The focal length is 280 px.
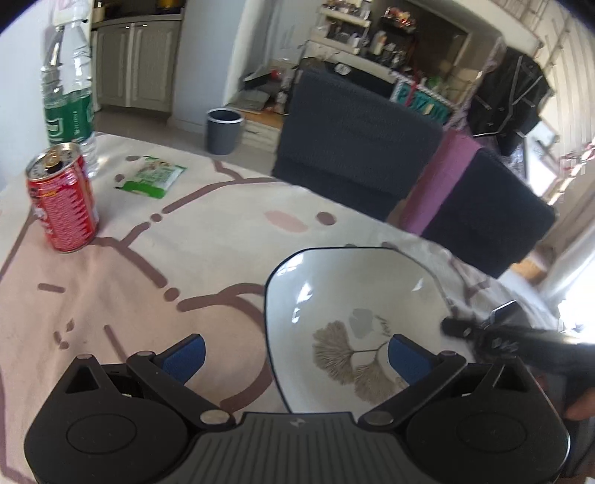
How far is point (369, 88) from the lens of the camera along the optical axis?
1.374m

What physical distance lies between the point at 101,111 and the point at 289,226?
254.3 centimetres

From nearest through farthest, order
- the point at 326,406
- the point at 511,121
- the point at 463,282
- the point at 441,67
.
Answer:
1. the point at 326,406
2. the point at 463,282
3. the point at 511,121
4. the point at 441,67

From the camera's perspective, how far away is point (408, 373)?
0.114 m

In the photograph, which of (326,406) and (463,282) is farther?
(463,282)

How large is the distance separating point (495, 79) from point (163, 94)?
2225 mm

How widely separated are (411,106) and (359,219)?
1476 mm

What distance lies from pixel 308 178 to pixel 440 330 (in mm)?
563

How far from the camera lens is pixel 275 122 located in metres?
1.653

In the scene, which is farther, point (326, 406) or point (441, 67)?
point (441, 67)

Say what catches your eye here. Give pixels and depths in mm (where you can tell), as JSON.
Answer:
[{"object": "red opened drink can", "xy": [63, 197], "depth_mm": 168}, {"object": "green label", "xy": [69, 119]}, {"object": "green snack packet", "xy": [153, 177], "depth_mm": 297}]

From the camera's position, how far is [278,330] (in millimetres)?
230

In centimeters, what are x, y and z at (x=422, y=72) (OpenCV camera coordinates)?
(79.9, -126.3, 129.1)

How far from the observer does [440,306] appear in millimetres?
300

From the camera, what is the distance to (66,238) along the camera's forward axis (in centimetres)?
19.4

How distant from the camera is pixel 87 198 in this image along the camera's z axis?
7.76 inches

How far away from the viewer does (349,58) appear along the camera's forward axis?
1281 millimetres

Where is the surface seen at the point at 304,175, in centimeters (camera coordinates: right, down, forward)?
(2.1, -26.0, 71.7)
